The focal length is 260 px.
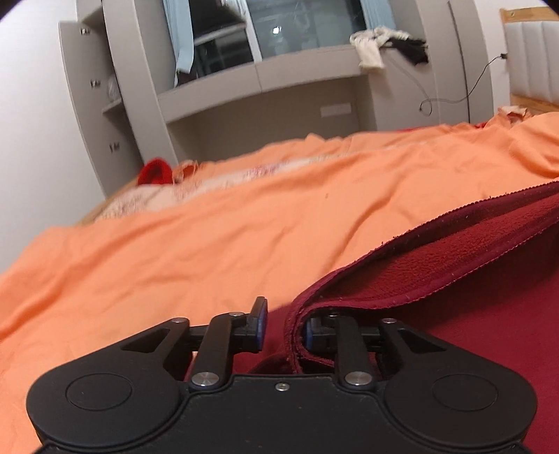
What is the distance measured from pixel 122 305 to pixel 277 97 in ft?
6.715

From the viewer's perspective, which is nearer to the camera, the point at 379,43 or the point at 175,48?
the point at 379,43

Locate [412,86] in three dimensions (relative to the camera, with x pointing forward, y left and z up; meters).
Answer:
(1.321, -0.822, 0.990)

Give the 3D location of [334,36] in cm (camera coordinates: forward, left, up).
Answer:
(184.3, -46.2, 188.1)

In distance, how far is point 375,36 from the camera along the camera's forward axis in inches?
49.49

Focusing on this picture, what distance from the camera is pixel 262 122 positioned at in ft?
6.587

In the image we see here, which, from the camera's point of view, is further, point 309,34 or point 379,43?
point 309,34

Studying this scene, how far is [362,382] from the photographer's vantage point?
5.6cm

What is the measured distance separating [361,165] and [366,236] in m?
0.220

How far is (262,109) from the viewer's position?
1945 mm

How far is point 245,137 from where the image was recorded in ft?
6.806

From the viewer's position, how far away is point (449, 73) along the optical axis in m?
1.237

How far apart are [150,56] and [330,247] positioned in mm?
1933

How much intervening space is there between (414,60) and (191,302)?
1796 mm

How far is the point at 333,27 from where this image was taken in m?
1.793

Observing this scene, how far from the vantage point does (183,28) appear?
1430 mm

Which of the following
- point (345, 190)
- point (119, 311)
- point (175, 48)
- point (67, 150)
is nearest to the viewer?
point (119, 311)

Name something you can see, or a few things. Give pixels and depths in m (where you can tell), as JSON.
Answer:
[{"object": "orange bedsheet", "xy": [210, 227], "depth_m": 0.360}, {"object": "dark red garment", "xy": [472, 265]}]
